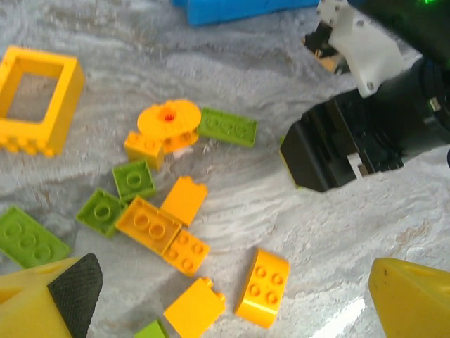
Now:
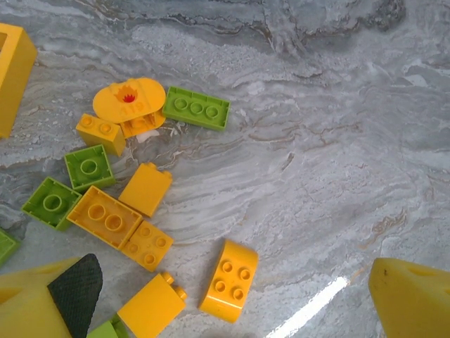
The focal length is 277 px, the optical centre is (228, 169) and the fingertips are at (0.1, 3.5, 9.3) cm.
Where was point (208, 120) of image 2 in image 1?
[238, 137]
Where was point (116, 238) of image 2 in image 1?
[158, 245]
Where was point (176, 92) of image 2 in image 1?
[208, 113]
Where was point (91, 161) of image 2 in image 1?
[135, 174]
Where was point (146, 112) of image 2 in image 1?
[184, 130]
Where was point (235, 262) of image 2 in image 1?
[269, 268]
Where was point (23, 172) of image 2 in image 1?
[73, 185]
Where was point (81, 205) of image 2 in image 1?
[127, 214]
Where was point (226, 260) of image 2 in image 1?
[260, 266]
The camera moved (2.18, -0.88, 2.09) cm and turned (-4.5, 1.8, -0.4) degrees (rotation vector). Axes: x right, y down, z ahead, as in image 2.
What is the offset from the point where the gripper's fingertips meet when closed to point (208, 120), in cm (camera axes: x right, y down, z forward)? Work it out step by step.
In image 1: (238, 137)
Lens distortion: small
With the camera's turn undone = (238, 137) rotated by (4.5, -1.8, 0.4) degrees = (230, 115)
Parallax in x = 230 - 208 = 22 px
Pixels from centre = 230 - 228 = 2 px
Depth = (focal length * move right - pixels from centre * move ahead) / parallax = (277 * 2.18 - 2 * 2.09) / 22 = (603.86 - 4.18) / 22 = 599.68 / 22 = 27.3 cm
Right of the camera = (x - centre x) * depth / focal length = (208 - 228) * 27.3 / 277 = -2.0 cm
Down from the camera = (y - centre y) * depth / focal length = (120 - 169) * 27.3 / 277 = -4.8 cm
From the fingertips = (right, down, depth) - fingertips = (-2.0, -4.8, 27.3) - (0.1, 3.5, 9.3) = (-2.1, -8.3, 18.0) cm
Between the fingers? no
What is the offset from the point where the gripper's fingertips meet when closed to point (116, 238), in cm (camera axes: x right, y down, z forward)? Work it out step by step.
In image 1: (158, 245)
Lens distortion: small
With the camera's turn undone = (158, 245) rotated by (4.5, -1.8, 0.4) degrees = (150, 222)
Parallax in x = 150 - 116 = 34 px
Pixels from centre = 150 - 228 = -78 px
Depth = (focal length * move right - pixels from centre * move ahead) / parallax = (277 * 2.18 - (-78) * 2.09) / 34 = (603.86 - (-163.02)) / 34 = 766.88 / 34 = 22.6 cm
Right of the camera = (x - centre x) * depth / focal length = (116 - 228) * 22.6 / 277 = -9.1 cm
Down from the camera = (y - centre y) * depth / focal length = (238 - 169) * 22.6 / 277 = 5.6 cm
From the fingertips = (right, down, depth) - fingertips = (-9.1, 5.6, 22.6) - (0.1, 3.5, 9.3) = (-9.2, 2.1, 13.3) cm
Between the fingers? no
